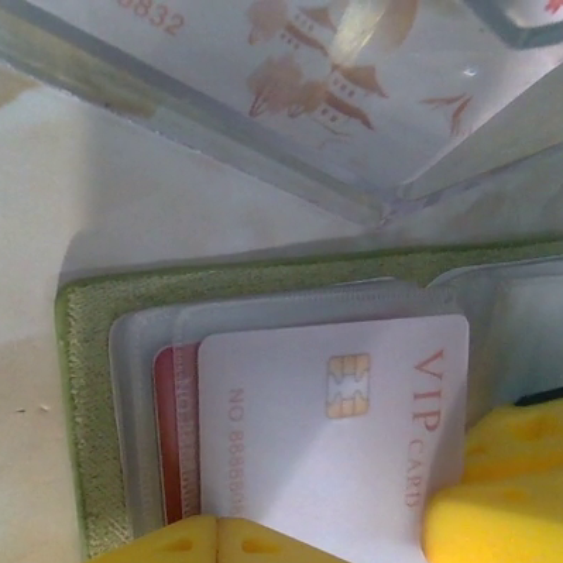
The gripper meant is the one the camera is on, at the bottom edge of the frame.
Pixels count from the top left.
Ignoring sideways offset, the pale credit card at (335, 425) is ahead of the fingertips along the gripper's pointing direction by 12 mm.
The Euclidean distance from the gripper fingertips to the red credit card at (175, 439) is 21 mm.
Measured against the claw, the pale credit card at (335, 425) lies right.
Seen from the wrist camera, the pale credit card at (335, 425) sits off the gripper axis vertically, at 17 mm up.
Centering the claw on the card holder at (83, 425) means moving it 21 mm to the left and 22 mm up.
